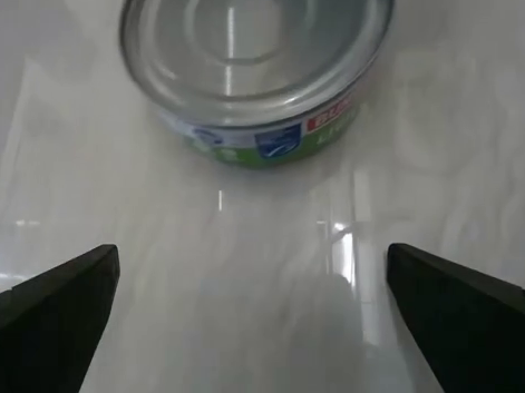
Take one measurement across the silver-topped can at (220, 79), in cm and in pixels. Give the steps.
Real size ~ 6.5 cm
Edge pixels: (134, 79), (361, 79)
Size in pixels = 361 - 134 = 227 px
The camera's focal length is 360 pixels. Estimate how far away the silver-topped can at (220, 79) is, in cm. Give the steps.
Distance = focal length * real size / size in pixels = 360 * 6.5 / 227 = 10.3 cm
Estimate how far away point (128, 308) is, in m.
0.126
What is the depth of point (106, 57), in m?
0.160
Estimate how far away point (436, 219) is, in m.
0.115
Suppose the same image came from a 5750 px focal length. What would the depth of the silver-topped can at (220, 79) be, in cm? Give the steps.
Distance = focal length * real size / size in pixels = 5750 * 6.5 / 227 = 164.6 cm
